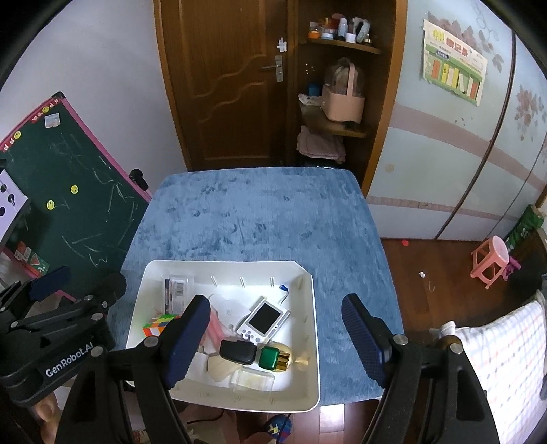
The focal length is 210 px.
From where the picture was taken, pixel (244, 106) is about 119.5 cm away.
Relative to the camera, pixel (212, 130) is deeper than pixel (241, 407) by 111.4 cm.
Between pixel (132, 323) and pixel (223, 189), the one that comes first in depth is pixel (132, 323).
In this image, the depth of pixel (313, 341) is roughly 27.7 cm.
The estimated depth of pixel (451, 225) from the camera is 114.1 cm.
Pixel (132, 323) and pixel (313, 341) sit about 29.9 cm from each other.
